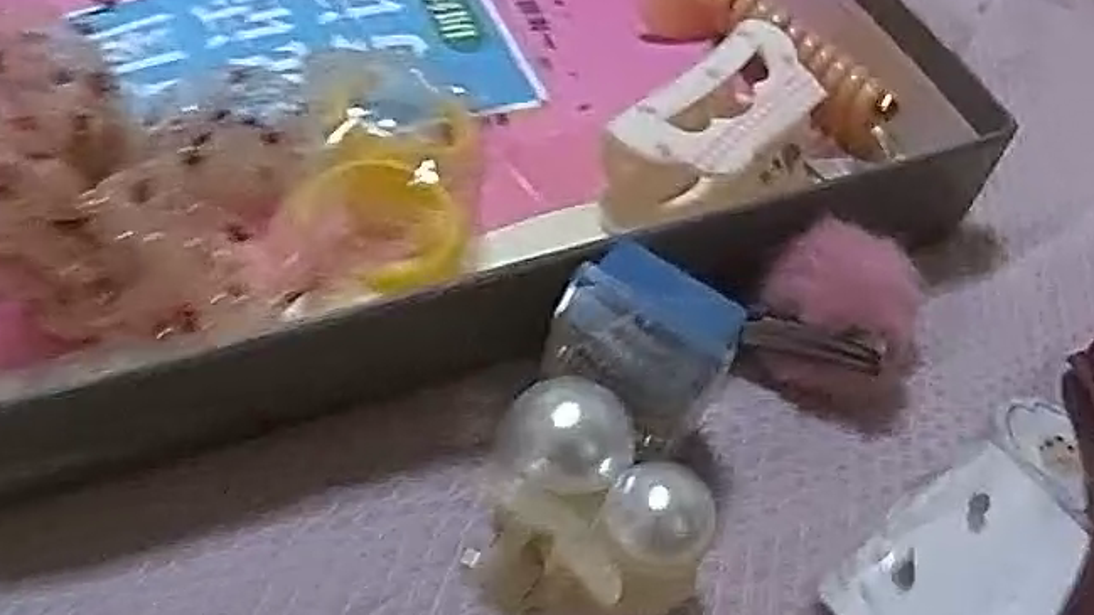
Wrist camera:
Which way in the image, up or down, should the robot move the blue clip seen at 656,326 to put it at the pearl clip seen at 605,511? down
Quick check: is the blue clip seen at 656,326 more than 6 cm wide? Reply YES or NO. NO.
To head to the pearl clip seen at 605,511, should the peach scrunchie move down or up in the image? down
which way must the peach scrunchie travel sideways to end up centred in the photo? right
